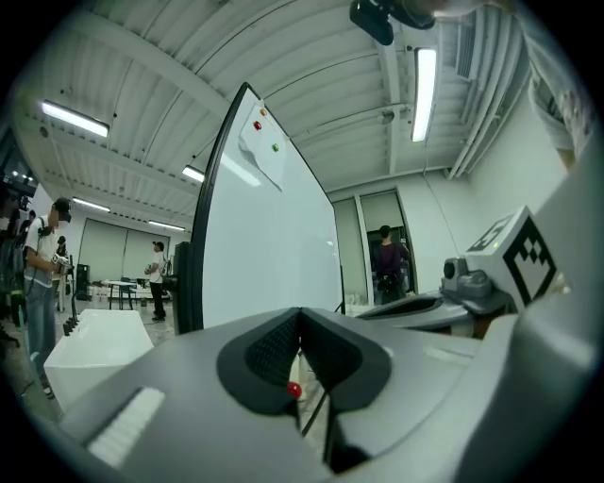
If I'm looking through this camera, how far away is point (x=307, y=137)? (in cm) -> approx. 165.1 centimeters
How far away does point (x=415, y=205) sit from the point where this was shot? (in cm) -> approx. 202.5 centimeters
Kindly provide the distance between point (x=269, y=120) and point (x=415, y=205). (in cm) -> approx. 262.8 centimeters
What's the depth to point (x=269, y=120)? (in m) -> approx. 0.414 meters
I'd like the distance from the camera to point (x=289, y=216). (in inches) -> approx. 18.3 inches
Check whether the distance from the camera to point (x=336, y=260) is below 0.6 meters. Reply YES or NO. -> NO
